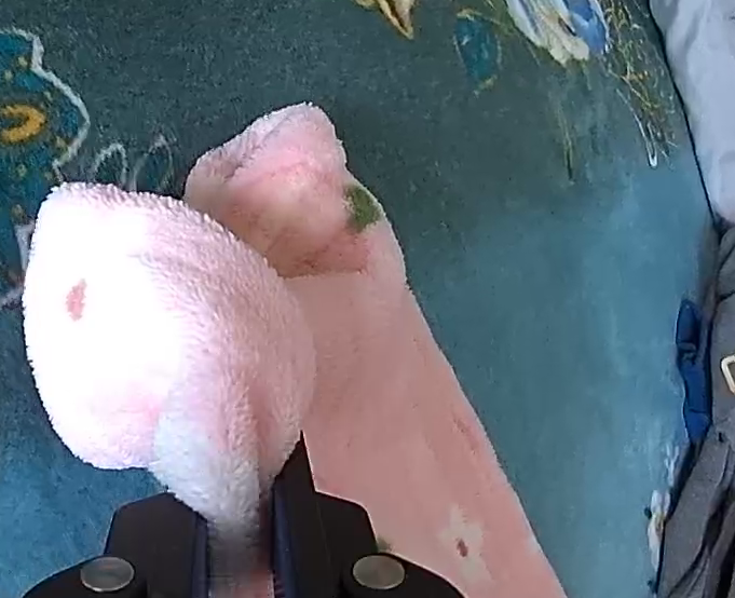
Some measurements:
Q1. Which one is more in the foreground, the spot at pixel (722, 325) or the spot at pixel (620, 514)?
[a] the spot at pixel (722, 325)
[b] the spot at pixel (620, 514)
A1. b

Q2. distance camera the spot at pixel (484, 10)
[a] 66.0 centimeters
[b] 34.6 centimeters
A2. b

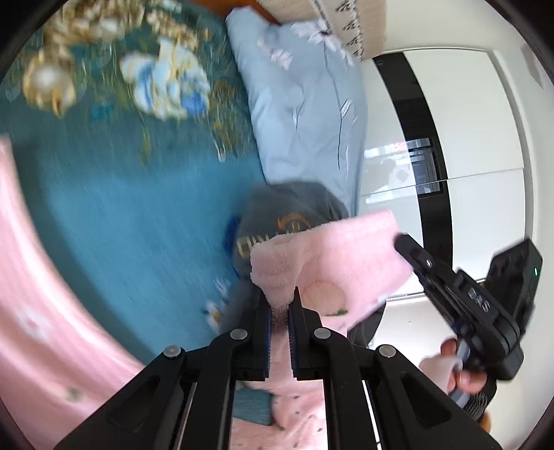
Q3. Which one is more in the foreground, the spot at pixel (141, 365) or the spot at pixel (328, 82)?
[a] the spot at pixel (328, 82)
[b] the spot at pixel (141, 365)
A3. b

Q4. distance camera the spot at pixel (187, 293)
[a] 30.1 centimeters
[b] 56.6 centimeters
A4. a

